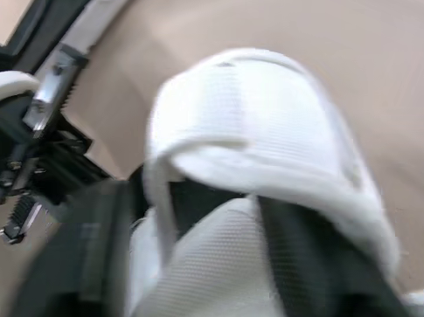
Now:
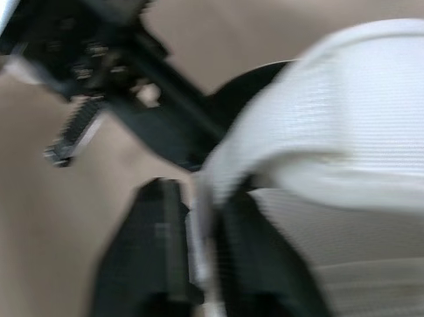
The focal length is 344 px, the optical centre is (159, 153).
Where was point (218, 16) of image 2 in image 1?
[141, 97]
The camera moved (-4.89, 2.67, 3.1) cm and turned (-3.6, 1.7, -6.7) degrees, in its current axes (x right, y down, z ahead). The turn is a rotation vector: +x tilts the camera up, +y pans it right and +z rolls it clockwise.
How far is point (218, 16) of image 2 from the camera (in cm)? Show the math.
In image 1: (141, 97)
Lens distortion: small
Corrected for the turn = (141, 97) rotated by (3.6, -1.7, 6.7) degrees = (139, 72)
Parallax in x = 139 - 218 = -79 px
Pixels from centre = 139 - 159 = -20 px
Depth = (focal length × move right - pixels from centre × move ahead) / parallax = (344 × (-4.89) - (-20) × 3.1) / (-79) = (-1682.16 - (-62)) / (-79) = -1620.16 / (-79) = 20.5 cm
